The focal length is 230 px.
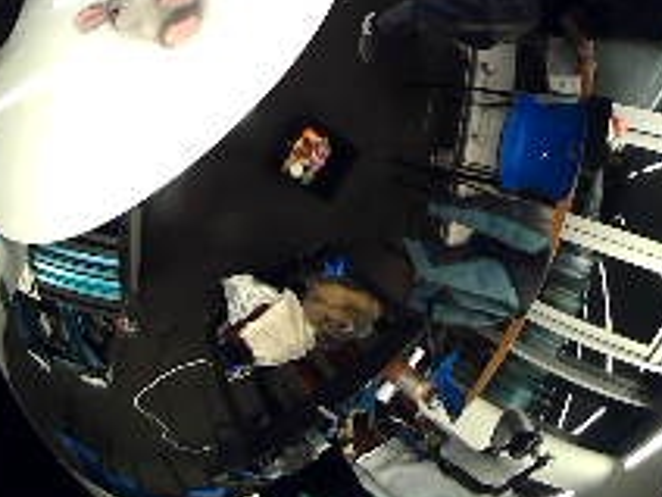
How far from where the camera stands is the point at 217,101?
0.906ft

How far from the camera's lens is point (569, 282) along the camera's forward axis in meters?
2.301

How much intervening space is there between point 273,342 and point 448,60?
2.238m

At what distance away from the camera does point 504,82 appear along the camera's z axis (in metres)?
1.431

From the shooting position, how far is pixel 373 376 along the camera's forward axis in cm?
73.8

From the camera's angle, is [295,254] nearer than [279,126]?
No

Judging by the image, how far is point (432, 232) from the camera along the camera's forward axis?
6.743 feet

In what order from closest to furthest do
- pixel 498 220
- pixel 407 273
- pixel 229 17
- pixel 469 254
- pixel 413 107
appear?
pixel 229 17 → pixel 498 220 → pixel 469 254 → pixel 413 107 → pixel 407 273

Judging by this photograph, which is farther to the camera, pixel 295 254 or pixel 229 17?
pixel 295 254

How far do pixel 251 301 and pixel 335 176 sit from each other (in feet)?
2.312

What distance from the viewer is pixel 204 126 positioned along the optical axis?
28.8cm

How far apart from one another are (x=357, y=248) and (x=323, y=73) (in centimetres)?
110.9

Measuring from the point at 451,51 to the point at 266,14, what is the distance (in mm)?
1891

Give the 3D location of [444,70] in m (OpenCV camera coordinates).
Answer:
(0.857, -1.360, 1.293)

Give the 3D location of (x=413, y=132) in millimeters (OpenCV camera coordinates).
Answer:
(572, -802, 1418)

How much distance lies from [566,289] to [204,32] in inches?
168.16

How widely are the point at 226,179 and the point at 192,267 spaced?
1.491 ft

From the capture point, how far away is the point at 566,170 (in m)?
0.585

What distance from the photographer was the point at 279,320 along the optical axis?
1.107 m

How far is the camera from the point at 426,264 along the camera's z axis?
1023 millimetres

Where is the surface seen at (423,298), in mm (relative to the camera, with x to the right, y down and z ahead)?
(499, 300, 1258)

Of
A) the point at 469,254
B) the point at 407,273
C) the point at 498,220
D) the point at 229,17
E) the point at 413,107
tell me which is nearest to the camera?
the point at 229,17

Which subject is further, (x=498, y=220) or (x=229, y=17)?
(x=498, y=220)
